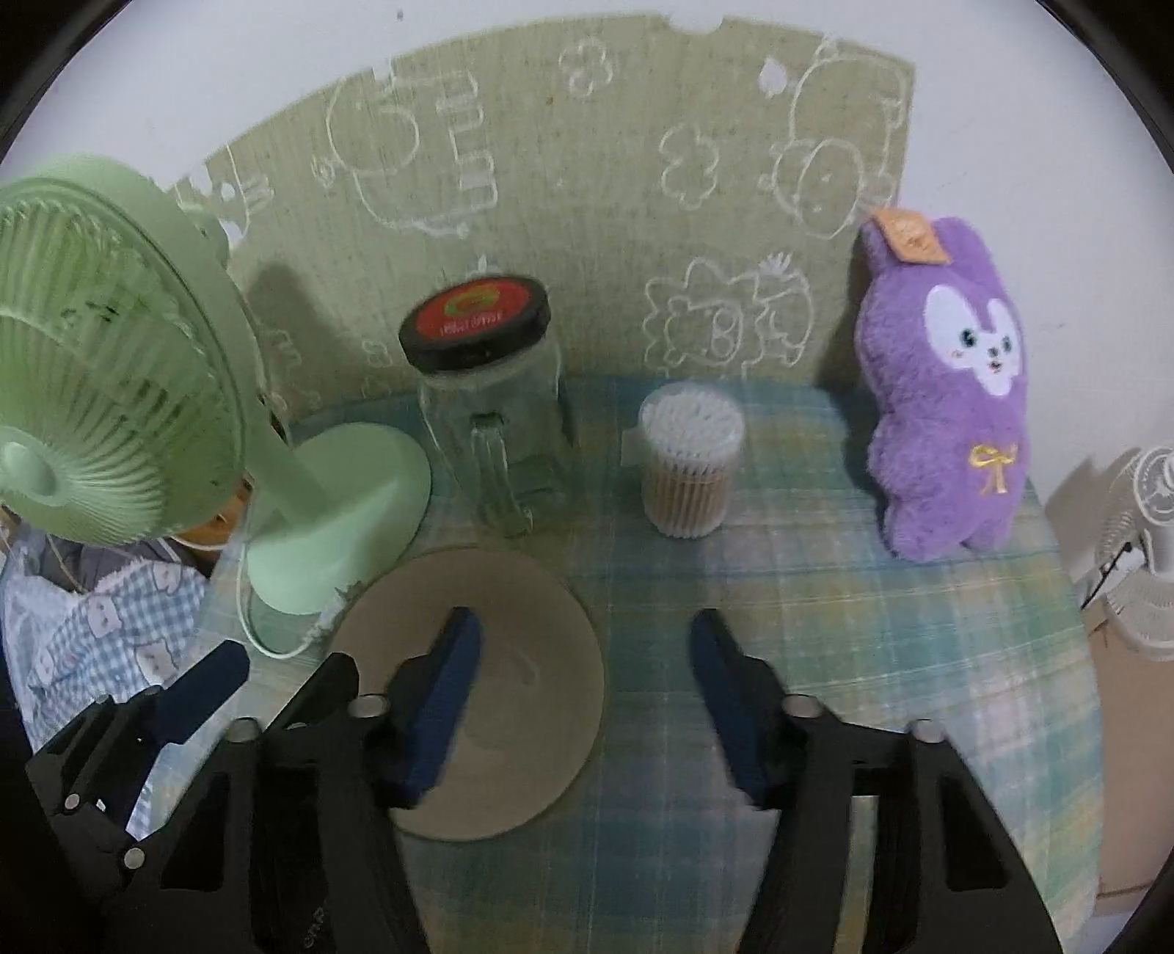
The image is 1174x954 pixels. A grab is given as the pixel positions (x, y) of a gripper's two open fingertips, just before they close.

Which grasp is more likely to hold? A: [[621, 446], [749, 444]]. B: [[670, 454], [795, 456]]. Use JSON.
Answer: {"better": "A", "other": "finger_hits_object"}

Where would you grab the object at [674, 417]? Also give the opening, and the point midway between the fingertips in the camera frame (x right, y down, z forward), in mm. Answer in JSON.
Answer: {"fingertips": [[620, 449], [756, 463]], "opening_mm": 78, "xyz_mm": [58, -26, 247]}

